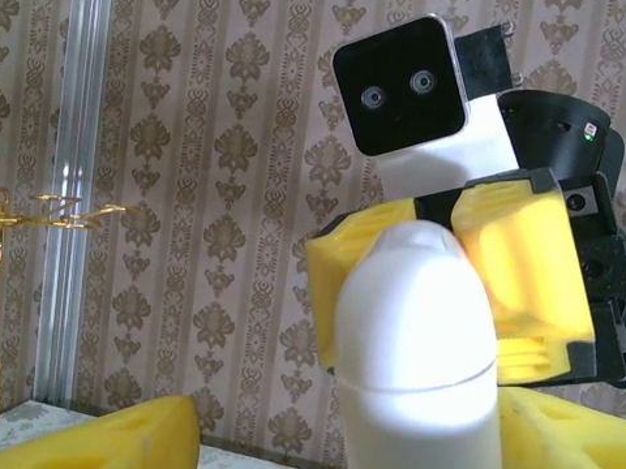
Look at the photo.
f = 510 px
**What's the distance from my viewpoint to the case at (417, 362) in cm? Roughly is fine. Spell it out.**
seven centimetres

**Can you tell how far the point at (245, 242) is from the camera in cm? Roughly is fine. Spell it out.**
seventy-six centimetres

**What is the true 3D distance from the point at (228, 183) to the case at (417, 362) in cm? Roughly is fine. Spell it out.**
seventy-one centimetres

